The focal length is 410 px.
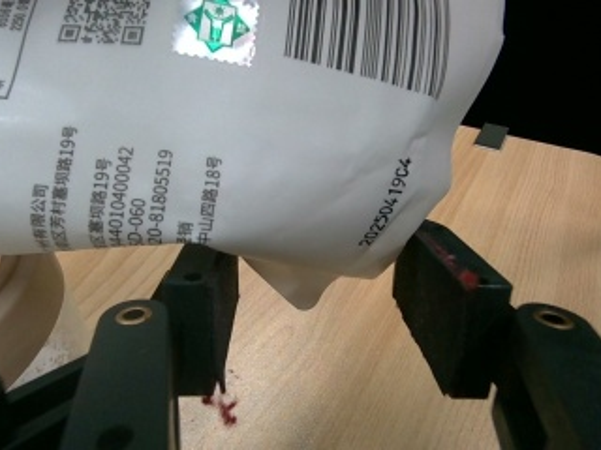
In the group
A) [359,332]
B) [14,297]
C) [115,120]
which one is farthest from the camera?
[359,332]

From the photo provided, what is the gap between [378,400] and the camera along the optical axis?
0.165 m

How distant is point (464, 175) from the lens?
30.6cm

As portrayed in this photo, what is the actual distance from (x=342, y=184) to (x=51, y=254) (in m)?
0.068

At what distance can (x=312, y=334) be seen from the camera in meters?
0.189

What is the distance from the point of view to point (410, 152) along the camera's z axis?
0.226 feet

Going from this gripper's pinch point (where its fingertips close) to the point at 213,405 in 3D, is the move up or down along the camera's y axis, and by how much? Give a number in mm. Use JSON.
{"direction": "down", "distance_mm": 65}

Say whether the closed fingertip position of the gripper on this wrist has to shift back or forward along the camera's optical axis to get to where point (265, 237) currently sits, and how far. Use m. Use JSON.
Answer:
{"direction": "back", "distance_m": 0.049}

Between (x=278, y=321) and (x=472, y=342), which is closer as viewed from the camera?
(x=472, y=342)

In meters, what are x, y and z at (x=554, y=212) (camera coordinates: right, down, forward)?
(0.164, -0.008, 0.272)

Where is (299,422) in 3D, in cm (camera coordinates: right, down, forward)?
(0.0, 7.6, 15.7)

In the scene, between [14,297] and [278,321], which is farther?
[278,321]

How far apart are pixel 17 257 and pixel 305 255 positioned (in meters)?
0.069

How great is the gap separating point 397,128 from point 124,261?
0.198 metres

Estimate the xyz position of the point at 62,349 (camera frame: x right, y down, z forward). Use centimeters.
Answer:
(-5.4, 2.8, 8.9)

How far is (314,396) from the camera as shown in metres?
0.165

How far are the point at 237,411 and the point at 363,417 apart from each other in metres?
0.049

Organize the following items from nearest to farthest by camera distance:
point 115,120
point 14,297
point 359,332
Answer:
point 115,120
point 14,297
point 359,332

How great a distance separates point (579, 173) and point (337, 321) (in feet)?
0.775

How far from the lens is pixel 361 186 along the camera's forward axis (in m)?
0.067

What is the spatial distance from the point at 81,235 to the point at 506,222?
0.842 feet

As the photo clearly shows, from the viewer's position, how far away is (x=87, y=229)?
65 mm

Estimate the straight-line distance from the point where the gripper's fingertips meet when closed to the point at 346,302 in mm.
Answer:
99

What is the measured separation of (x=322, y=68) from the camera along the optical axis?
0.062 meters

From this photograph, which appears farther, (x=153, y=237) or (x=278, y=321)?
(x=278, y=321)

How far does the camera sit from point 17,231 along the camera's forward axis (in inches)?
2.49

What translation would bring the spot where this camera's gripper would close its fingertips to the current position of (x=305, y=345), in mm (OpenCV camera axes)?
(-1, 47, 70)
